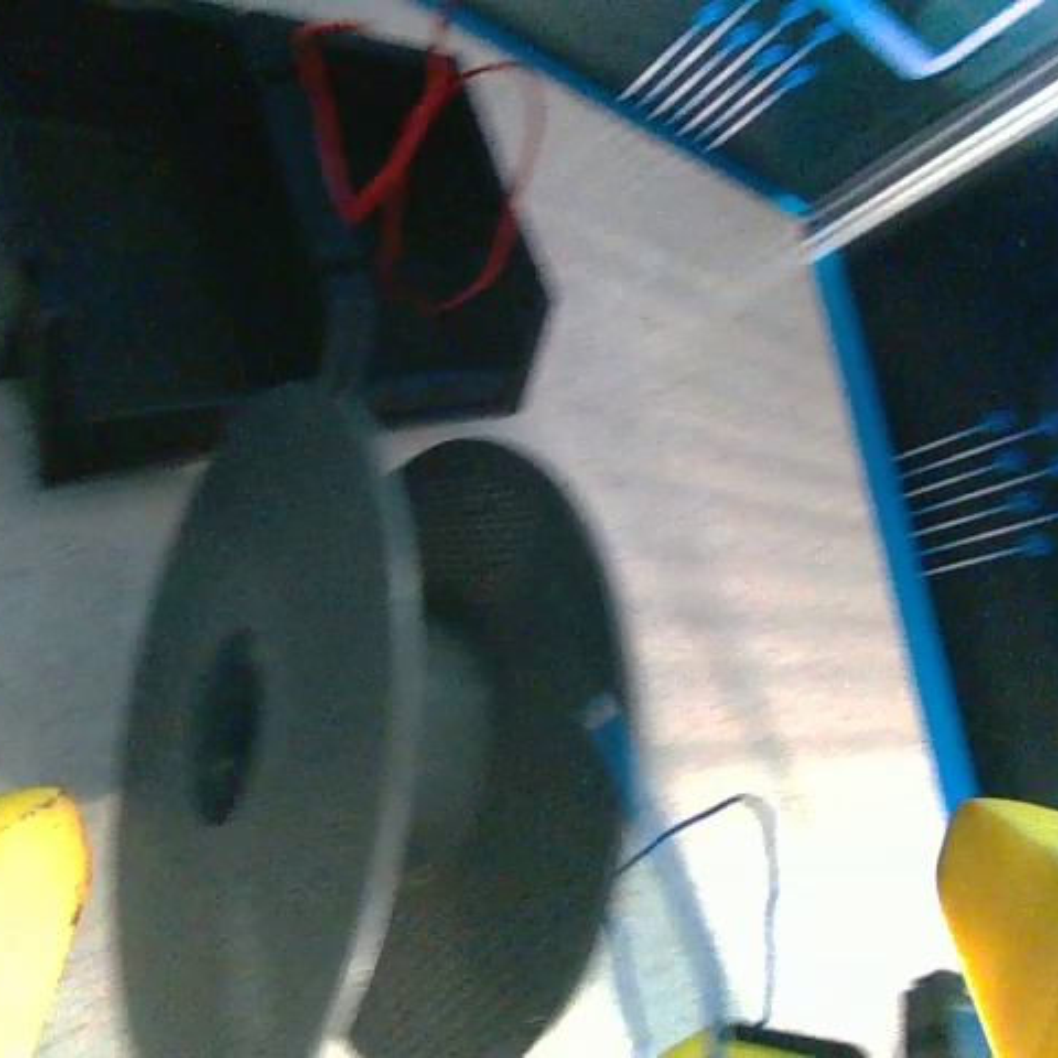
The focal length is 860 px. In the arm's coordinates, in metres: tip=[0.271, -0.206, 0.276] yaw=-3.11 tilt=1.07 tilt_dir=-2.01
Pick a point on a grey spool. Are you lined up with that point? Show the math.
Grey spool: pixel (369, 854)
Spot straight below the gripper: (5, 882)
Gap right in the image ≈ 0.028 m
Gap up in the image ≈ 0.003 m
Image right, in the arm's axes = (cos(yaw), sin(yaw)) = (cos(-3.11), sin(-3.11)) = (-1.000, -0.032)
Image up, in the arm's axes = (-sin(yaw), cos(yaw)) = (0.032, -1.000)
Move = gap right * image right + gap up * image up = 0.028 * (-1.000, -0.032) + 0.003 * (0.032, -1.000) = (-0.028, -0.004) m
Goal = tip + move = (0.271, -0.206) + (-0.028, -0.004) = (0.243, -0.210) m
Distance to move = sqrt((-0.028)^2 + (-0.004)^2) = 0.028 m
Lined up (within 0.02 m)? 0.028 >= 0.02, so no
